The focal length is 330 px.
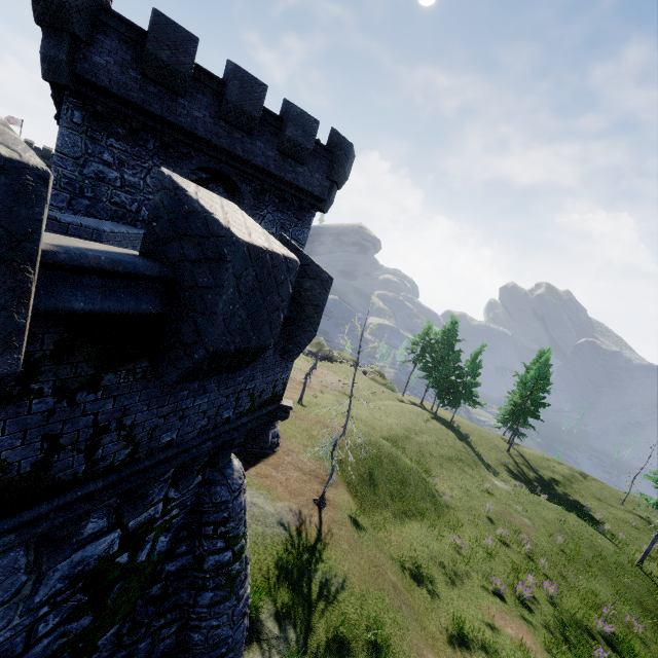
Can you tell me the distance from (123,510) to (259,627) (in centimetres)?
694

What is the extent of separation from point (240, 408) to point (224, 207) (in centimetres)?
348

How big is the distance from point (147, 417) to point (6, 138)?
317cm

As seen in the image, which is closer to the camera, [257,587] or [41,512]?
[41,512]

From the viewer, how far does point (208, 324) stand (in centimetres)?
355

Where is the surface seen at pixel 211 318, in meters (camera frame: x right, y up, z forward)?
(-1.26, 0.12, 3.53)

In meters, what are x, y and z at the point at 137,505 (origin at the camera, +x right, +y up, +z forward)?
(-2.89, -2.66, 4.96)

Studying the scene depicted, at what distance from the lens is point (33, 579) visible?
4.03m

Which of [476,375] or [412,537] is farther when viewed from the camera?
[476,375]

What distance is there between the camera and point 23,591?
3965mm

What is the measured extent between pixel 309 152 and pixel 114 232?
31.3 feet

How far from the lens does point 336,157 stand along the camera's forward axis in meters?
15.3

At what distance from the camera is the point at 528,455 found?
42.1 m

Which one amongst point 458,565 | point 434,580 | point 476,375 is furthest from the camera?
point 476,375

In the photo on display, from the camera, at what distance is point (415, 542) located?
53.4 ft

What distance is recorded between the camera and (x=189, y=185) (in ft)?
13.0

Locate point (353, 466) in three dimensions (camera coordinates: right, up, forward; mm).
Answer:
(1416, -8044, 19281)

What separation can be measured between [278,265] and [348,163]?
522 inches

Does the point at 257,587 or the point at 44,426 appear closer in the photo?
the point at 44,426

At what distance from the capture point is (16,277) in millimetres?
1859

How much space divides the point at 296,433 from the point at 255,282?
1754cm

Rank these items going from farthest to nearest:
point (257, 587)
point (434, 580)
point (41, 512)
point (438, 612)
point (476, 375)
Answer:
point (476, 375) > point (434, 580) > point (438, 612) > point (257, 587) > point (41, 512)

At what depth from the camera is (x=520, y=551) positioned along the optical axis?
18656 mm
